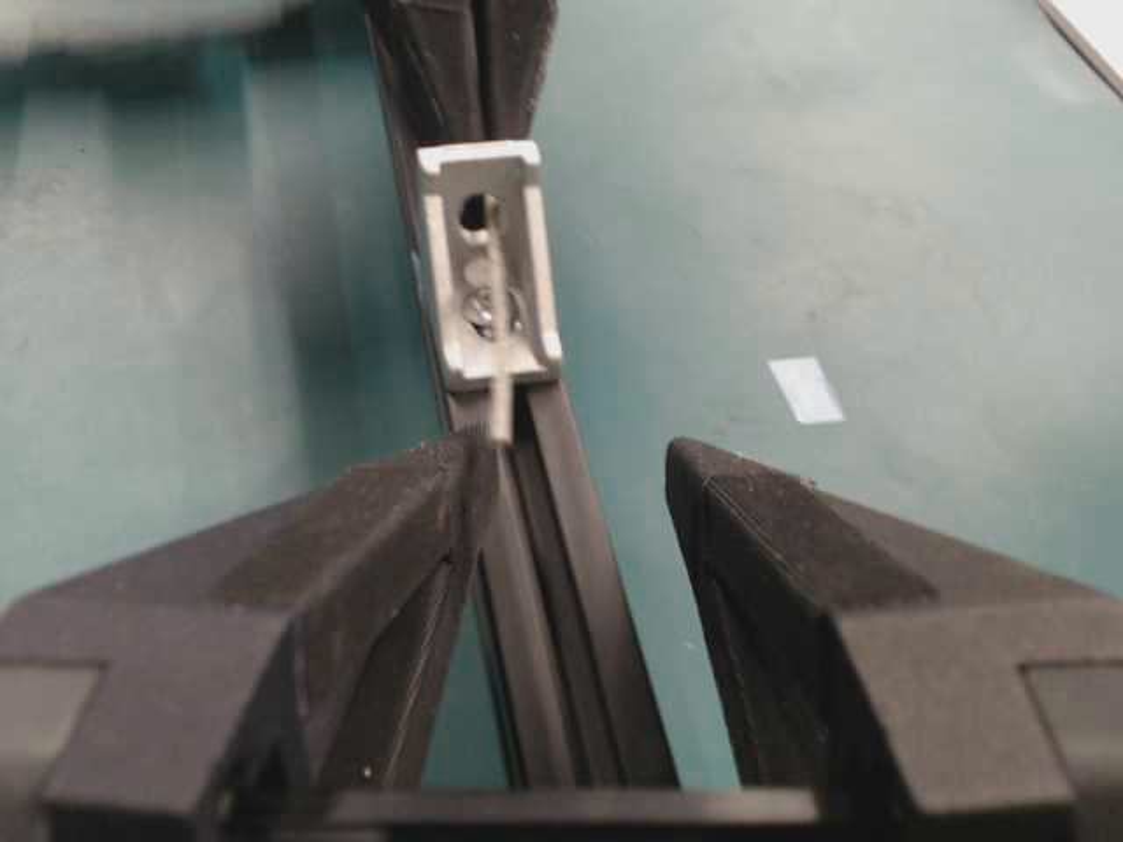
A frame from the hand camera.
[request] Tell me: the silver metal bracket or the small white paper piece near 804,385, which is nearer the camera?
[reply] the silver metal bracket
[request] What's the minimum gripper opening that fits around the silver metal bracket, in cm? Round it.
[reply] about 2 cm
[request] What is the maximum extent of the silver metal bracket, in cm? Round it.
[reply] about 4 cm
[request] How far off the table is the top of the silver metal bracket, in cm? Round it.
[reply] about 6 cm
